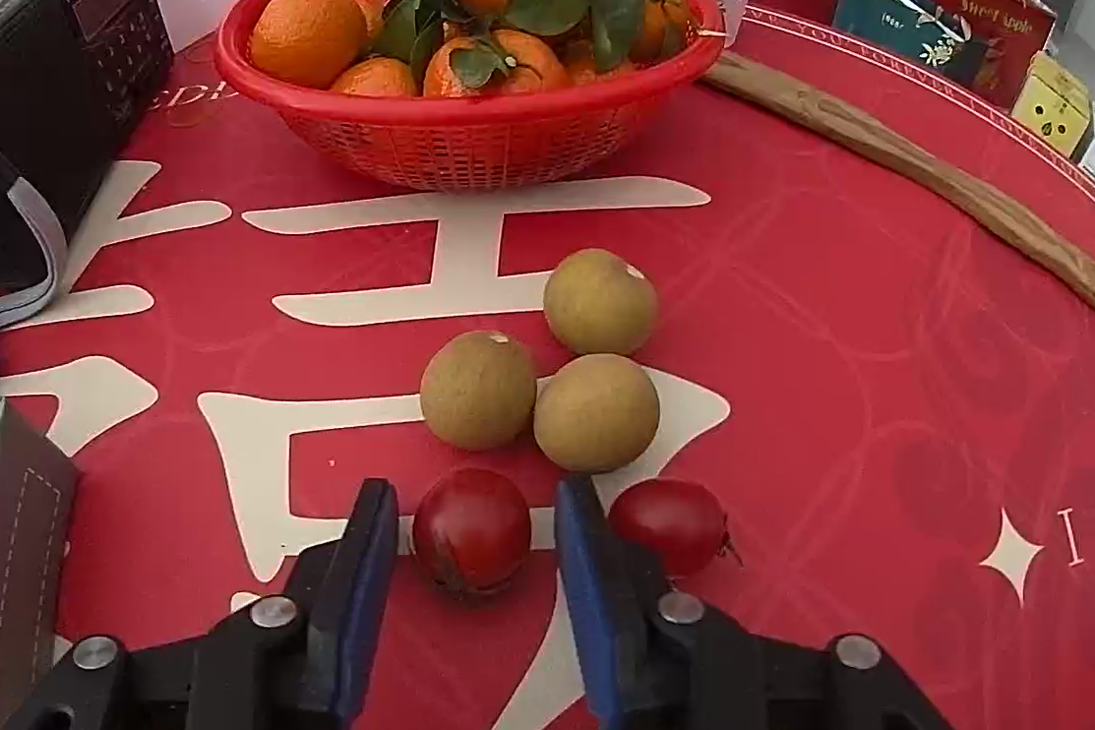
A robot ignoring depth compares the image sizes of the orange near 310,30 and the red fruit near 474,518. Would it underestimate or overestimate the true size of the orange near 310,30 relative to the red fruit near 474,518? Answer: Underestimate.
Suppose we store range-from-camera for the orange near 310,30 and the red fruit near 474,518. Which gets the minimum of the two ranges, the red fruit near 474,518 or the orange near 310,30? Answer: The red fruit.
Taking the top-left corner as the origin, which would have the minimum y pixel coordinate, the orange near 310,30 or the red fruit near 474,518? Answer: The orange.
